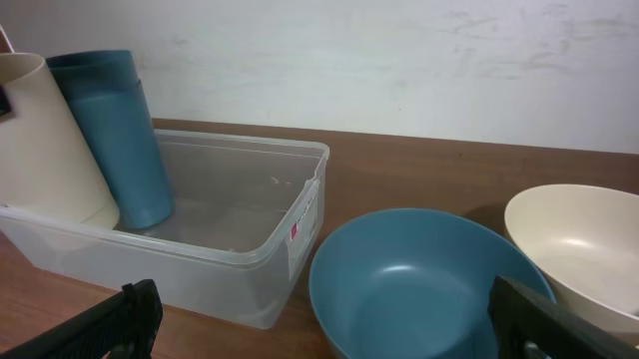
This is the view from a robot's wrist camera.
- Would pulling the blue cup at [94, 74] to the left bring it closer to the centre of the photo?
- no
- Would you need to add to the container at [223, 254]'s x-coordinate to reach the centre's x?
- yes
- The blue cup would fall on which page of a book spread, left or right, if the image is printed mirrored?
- right
